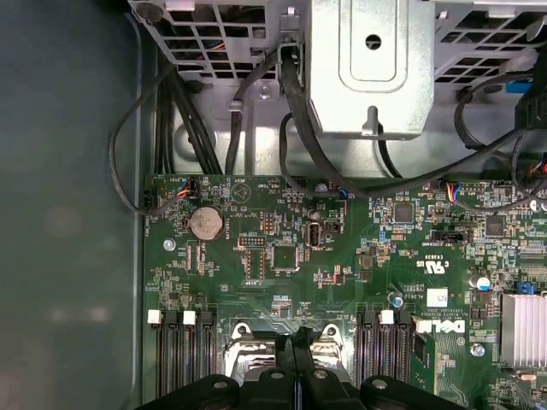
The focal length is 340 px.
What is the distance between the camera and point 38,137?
12.1cm

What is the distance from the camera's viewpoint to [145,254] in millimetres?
214

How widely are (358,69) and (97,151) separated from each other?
0.408 ft

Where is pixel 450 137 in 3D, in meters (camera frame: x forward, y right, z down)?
(0.228, 0.121, -0.049)

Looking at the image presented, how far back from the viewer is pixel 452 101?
9.02 inches

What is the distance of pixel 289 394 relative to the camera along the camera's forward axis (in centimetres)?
9.5

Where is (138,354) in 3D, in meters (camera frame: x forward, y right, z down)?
(0.211, -0.084, 0.091)

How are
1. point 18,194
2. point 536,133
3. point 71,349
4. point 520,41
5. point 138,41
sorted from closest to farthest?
1. point 18,194
2. point 71,349
3. point 520,41
4. point 138,41
5. point 536,133

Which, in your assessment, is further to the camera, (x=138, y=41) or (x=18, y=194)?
(x=138, y=41)

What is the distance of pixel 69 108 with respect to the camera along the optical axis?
0.456 ft

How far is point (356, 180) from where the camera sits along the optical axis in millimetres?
214

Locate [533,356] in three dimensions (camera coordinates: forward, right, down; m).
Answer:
(0.206, 0.161, 0.090)

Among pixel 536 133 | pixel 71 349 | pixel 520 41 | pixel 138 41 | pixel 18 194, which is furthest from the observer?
pixel 536 133

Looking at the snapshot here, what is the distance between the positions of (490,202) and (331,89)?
14.9cm

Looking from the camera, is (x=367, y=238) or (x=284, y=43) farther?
(x=367, y=238)

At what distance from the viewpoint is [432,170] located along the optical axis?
0.748 ft

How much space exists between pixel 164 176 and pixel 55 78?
3.59 inches

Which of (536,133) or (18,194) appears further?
(536,133)

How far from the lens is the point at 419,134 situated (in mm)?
133

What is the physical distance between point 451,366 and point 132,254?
21.3 centimetres

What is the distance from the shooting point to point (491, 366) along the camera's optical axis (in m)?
0.215

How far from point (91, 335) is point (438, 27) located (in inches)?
8.49

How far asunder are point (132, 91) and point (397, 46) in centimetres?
14.7
